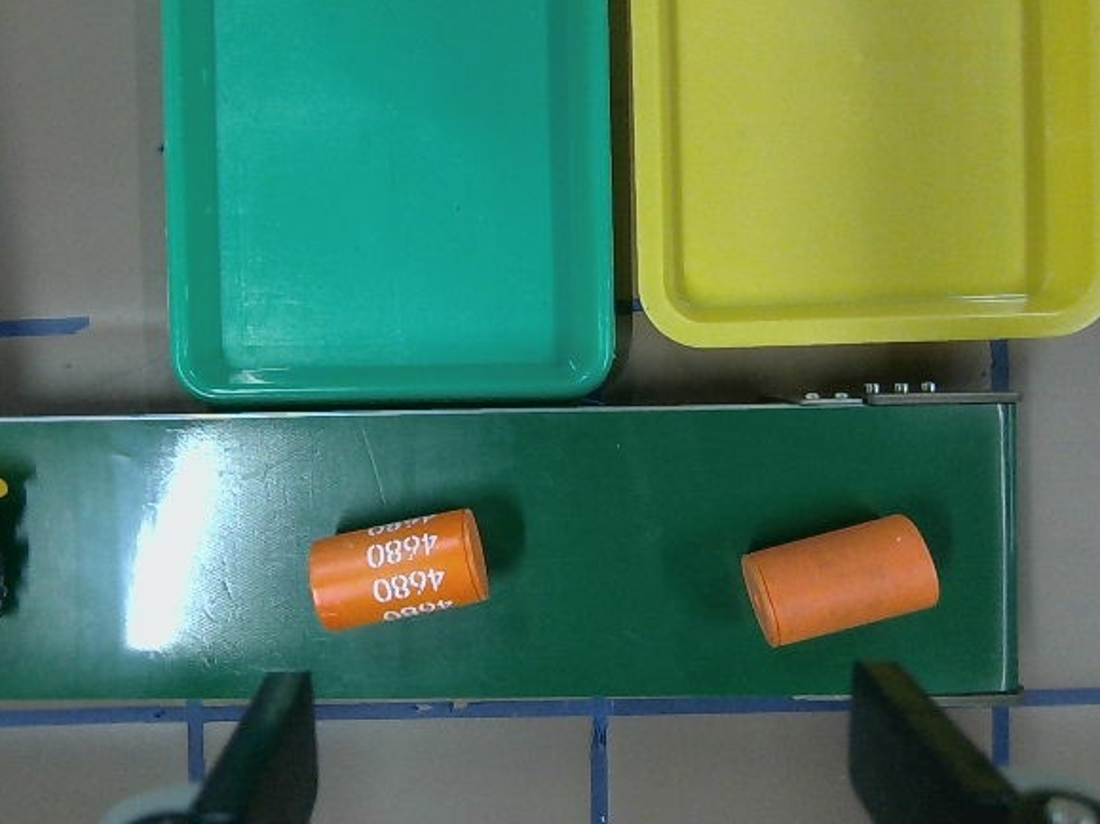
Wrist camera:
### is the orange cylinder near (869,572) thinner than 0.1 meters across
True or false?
True.

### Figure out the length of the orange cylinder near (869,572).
I'd put the orange cylinder near (869,572) at 0.089 meters.

